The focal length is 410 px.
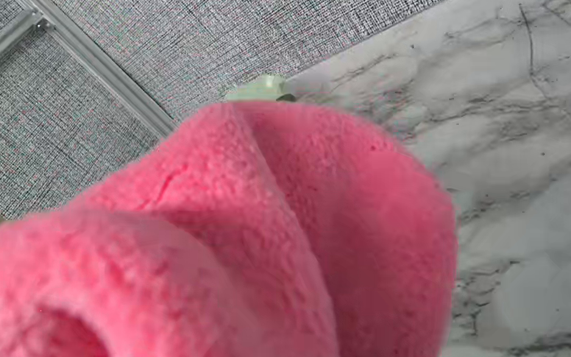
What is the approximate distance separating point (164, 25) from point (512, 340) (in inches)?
27.27

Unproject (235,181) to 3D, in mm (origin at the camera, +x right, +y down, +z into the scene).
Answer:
(-10, 0, 77)

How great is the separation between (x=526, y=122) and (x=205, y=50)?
56.5 cm

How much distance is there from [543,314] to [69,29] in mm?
878

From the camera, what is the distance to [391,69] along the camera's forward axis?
51.5cm

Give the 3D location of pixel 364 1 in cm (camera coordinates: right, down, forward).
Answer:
(11.1, -23.7, 57.1)

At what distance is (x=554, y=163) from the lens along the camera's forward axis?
12.15 inches

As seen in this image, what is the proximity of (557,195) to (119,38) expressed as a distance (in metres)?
0.783

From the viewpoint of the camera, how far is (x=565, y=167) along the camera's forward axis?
30.2 cm

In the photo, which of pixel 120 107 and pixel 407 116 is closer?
pixel 407 116

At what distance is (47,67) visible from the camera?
768 millimetres

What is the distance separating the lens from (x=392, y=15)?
0.573m

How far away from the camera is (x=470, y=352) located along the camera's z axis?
10.95 inches

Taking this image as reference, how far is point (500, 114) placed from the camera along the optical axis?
0.365 metres

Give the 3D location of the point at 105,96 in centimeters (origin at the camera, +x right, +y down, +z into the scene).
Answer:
(-39.8, -16.9, 85.0)

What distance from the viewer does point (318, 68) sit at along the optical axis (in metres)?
0.668

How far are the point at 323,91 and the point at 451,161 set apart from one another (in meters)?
0.272

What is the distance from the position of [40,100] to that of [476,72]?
0.757 metres

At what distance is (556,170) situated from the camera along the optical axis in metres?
0.305
